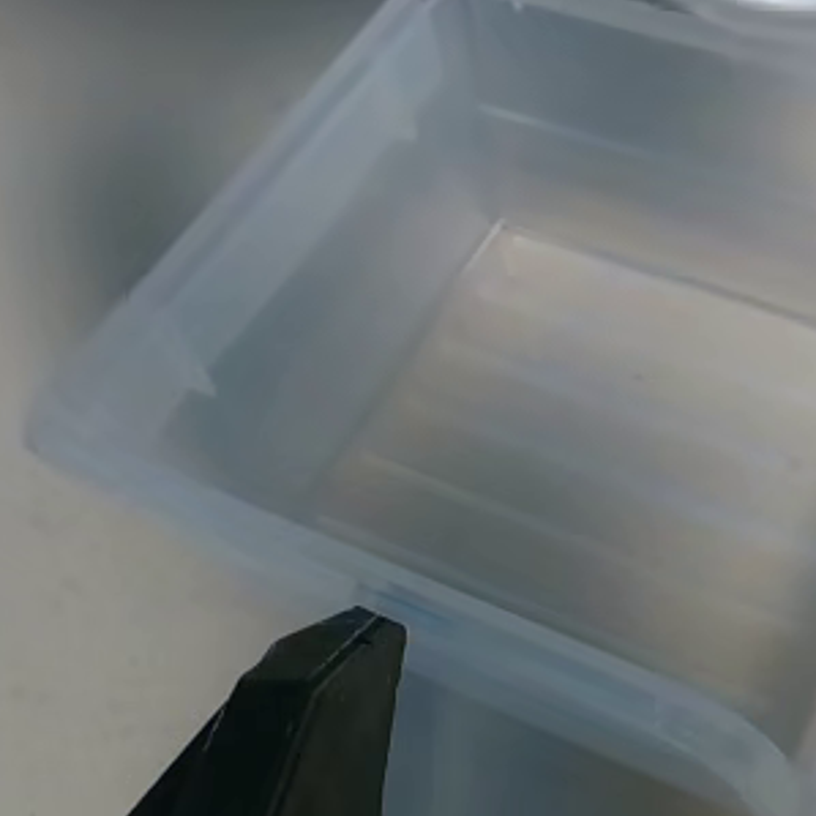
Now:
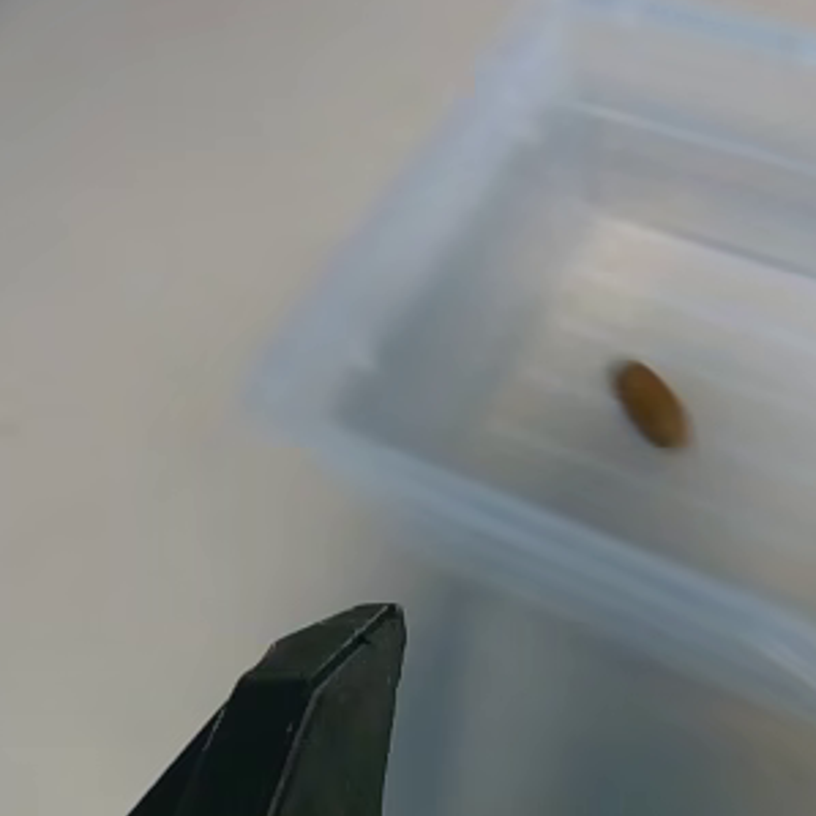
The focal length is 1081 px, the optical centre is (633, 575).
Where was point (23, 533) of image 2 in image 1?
out of view
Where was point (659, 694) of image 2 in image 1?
[565, 773]
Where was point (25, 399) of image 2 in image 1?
out of view
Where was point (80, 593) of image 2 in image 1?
out of view
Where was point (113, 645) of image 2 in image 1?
out of view
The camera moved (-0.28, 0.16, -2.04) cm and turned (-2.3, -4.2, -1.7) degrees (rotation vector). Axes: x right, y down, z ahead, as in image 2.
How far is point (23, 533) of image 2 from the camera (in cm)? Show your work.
Same point in image 1: out of view, so can't triangulate
Estimated depth ≈ 17.4 cm
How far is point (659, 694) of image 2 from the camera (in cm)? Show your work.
Same point in image 1: (565, 773)
Lens distortion: small
Without the rotation = (565, 773) rotated by (2.3, 4.2, 1.7) degrees = (639, 727)
Parallax in y = 727 − 694 = 33 px
Pixels from centre = 727 − 575 = 152 px
Depth = (focal length × move down − pixels from centre × move ahead) ÷ parallax = (1081 × 0.16 − 152 × (-2.04)) ÷ 33 = (172.96 − (-310.08)) ÷ 33 = 483.04 ÷ 33 = 14.6 cm
